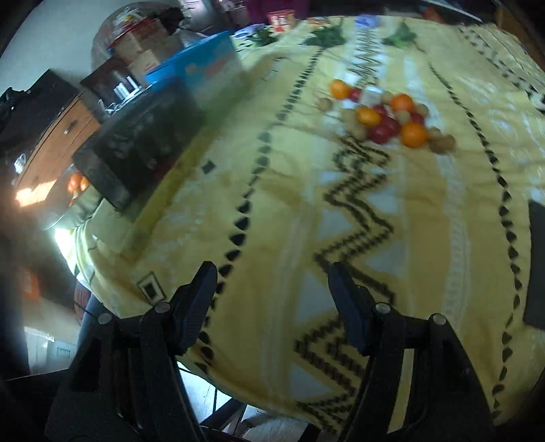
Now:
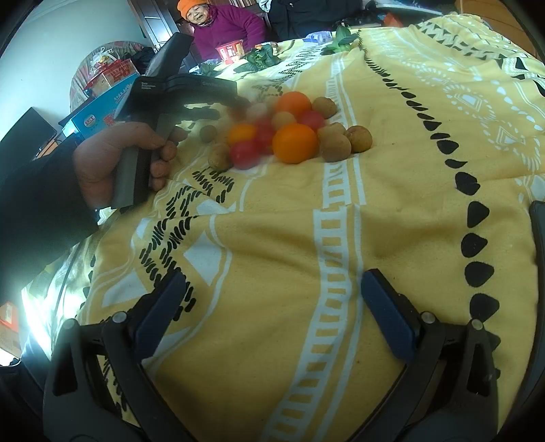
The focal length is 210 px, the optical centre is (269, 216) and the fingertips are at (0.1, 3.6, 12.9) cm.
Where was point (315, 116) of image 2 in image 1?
[419, 117]
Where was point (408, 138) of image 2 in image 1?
[473, 149]
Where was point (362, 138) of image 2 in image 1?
[450, 142]
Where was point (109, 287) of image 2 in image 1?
[319, 223]
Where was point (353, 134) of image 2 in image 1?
[447, 139]
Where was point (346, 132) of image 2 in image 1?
[443, 137]
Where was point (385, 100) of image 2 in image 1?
[456, 115]
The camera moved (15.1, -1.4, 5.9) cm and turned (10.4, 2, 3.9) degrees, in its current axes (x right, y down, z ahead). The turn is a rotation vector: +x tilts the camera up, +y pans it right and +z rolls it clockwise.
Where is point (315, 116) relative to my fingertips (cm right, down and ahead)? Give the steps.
Match in image 1: (419, 117)
Lens distortion: too large to triangulate
Depth by eye ~ 17.5 cm
Right of the camera ~ 4.3 cm
Down from the camera ~ -9.2 cm
Offset = (right, down, depth) - fingertips = (4.3, -9.2, 17.5) - (0.1, 3.6, 12.9) = (4.2, -12.8, 4.6) cm
Would the fingertips close on that exact spot? no
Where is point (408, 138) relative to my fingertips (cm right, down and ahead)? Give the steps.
Match in image 1: (473, 149)
Lens distortion: too large to triangulate
Depth by eye ~ 12.5 cm
Right of the camera ~ 10.5 cm
Down from the camera ~ -5.9 cm
Offset = (right, down, depth) - fingertips = (10.5, -5.9, 12.5) - (0.1, 3.6, 12.9) = (10.4, -9.5, -0.4) cm
Would the fingertips close on that exact spot? no
